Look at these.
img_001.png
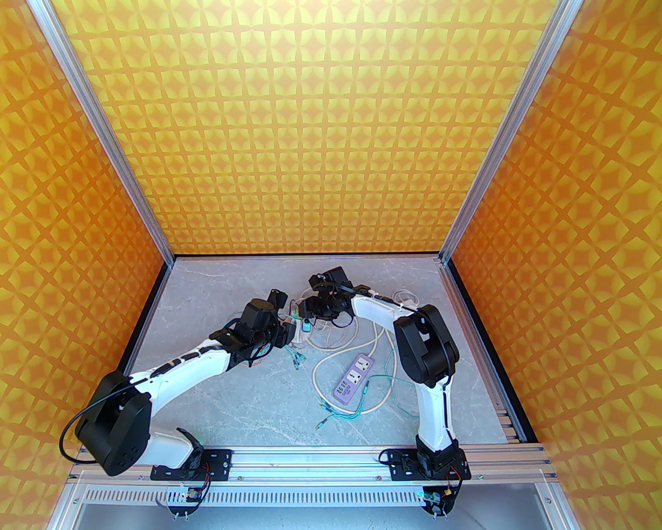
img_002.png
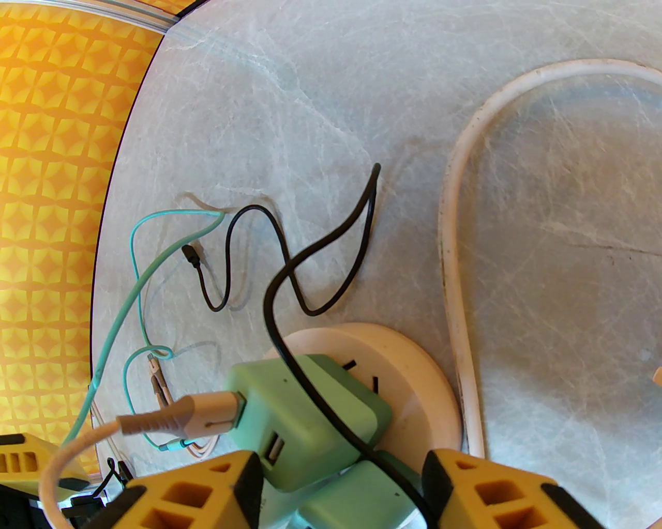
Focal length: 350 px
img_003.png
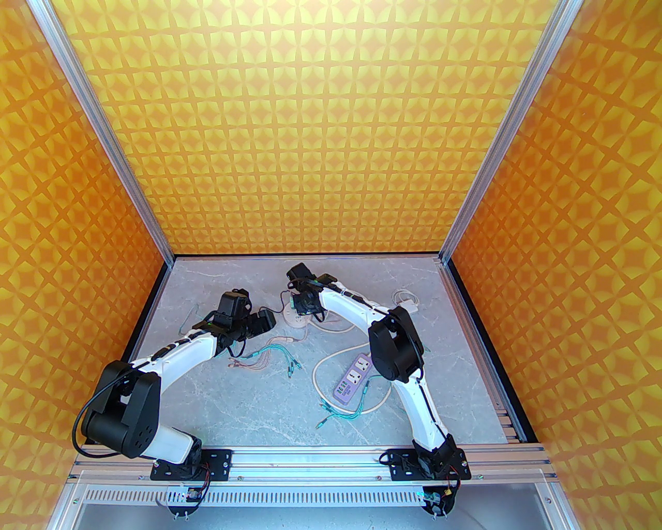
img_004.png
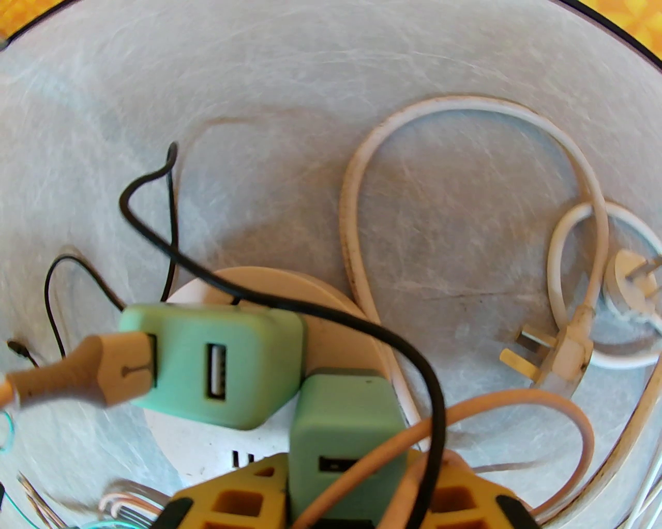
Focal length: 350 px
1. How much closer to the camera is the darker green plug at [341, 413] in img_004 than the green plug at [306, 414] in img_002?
0.04 m
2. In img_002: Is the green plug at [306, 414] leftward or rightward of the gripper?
left
